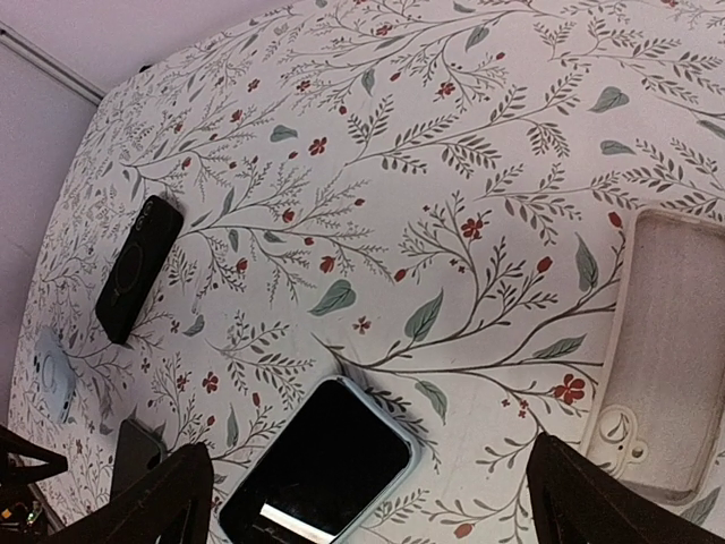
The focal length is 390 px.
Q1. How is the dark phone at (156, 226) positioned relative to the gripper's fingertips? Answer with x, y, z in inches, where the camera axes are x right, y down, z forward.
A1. (-8.1, -3.8, 9.7)

